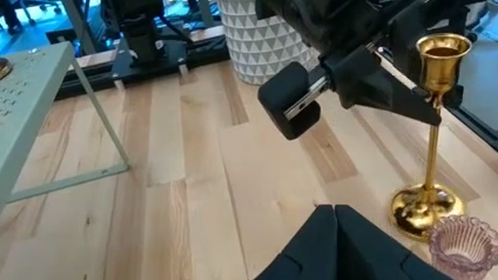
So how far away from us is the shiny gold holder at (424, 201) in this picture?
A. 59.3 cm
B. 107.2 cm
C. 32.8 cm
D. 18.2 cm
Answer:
C
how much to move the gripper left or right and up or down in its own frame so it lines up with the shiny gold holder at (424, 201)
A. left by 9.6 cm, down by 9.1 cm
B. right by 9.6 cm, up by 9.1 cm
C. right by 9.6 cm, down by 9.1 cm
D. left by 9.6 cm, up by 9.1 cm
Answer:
C
